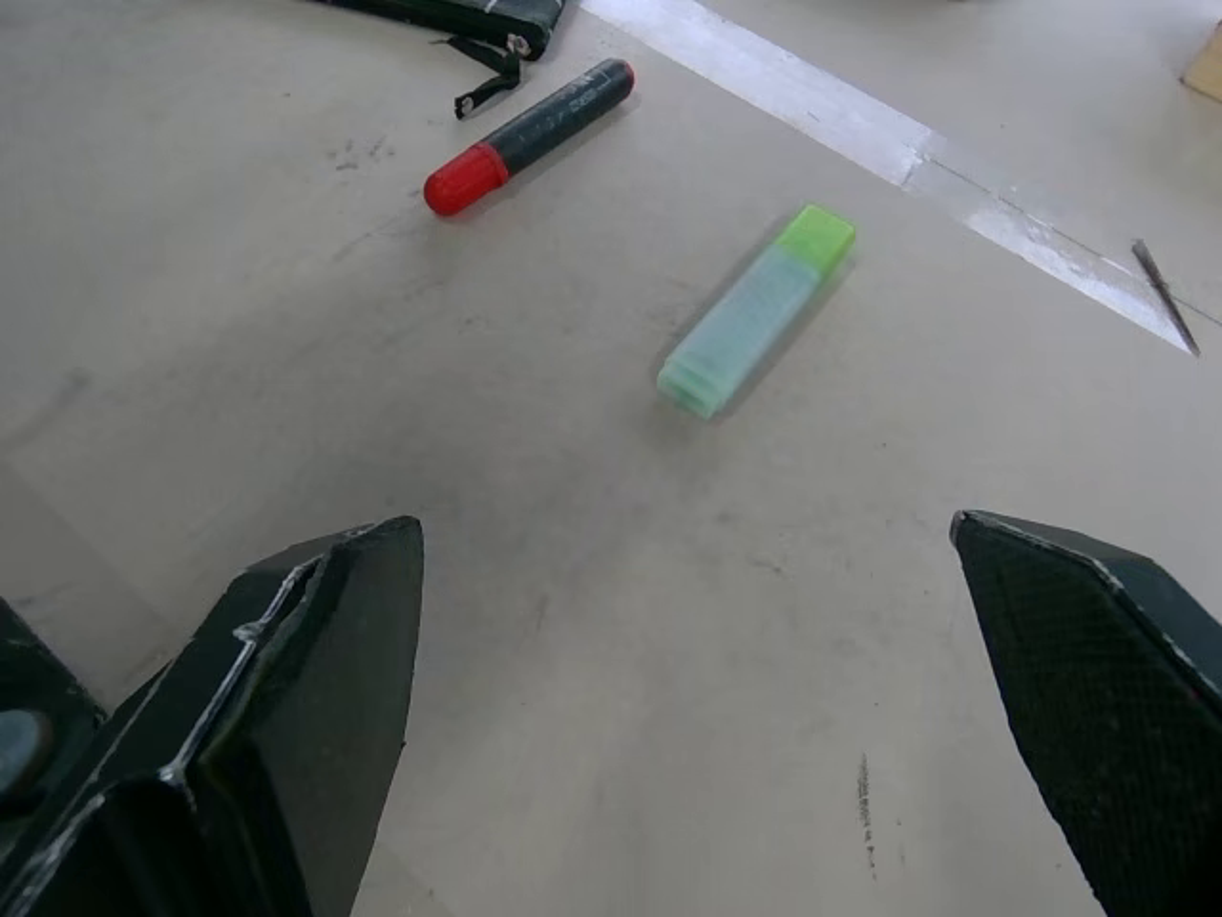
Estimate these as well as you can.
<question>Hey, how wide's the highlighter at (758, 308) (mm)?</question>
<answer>About 22 millimetres.</answer>
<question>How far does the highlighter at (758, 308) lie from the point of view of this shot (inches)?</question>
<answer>About 9.2 inches.</answer>
